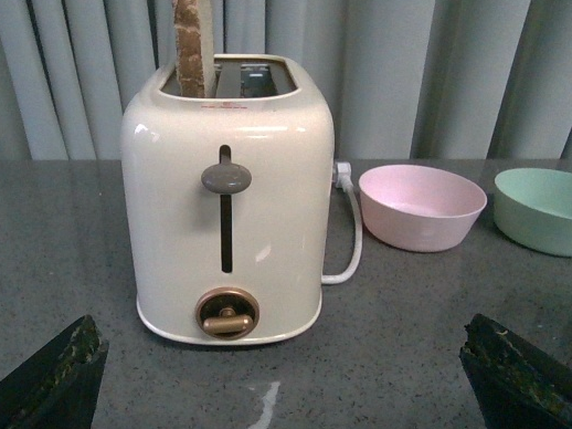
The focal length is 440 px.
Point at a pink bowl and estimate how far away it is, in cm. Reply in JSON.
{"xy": [404, 197], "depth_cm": 48.5}
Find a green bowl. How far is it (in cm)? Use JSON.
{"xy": [539, 221], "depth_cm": 39.3}
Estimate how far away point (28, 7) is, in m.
0.516
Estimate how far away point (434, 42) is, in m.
0.567
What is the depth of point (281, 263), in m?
0.260
